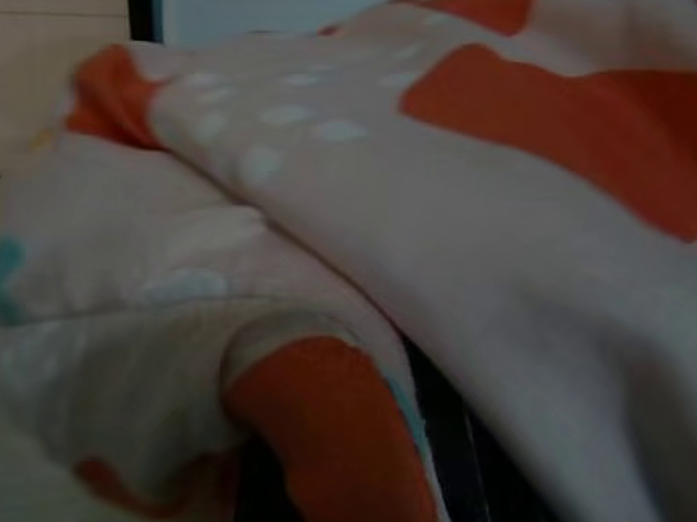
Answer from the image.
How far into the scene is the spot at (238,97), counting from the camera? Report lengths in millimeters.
120 millimeters
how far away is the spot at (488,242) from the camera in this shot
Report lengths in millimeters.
73 millimeters
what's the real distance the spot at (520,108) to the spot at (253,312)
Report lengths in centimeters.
6.0 centimeters
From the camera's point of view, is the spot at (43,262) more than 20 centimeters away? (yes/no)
no
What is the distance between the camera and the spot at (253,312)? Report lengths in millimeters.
72 millimeters
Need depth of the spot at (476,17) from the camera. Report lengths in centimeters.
13.4 centimeters
